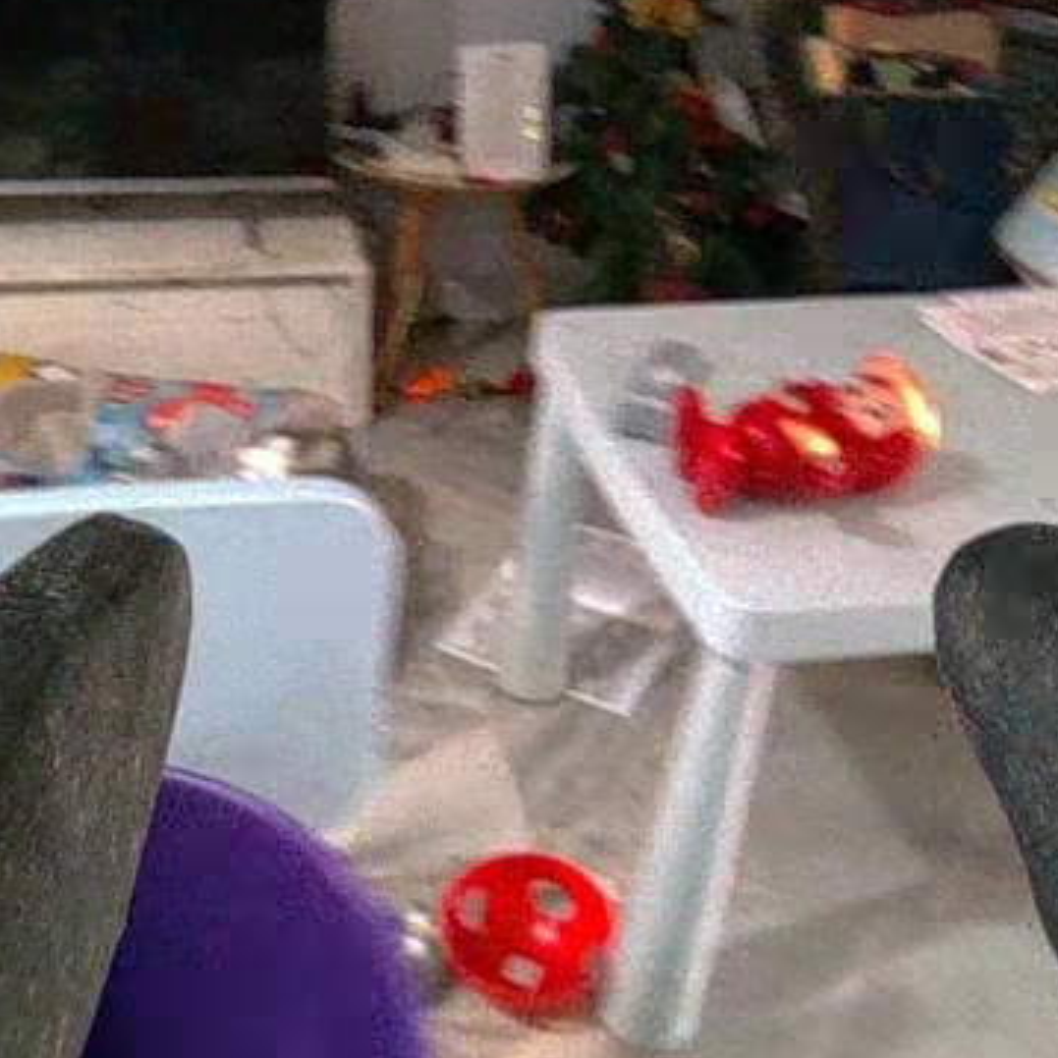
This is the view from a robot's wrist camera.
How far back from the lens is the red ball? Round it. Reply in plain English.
The red ball lies at roughly 107cm from the camera.
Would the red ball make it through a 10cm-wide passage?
no
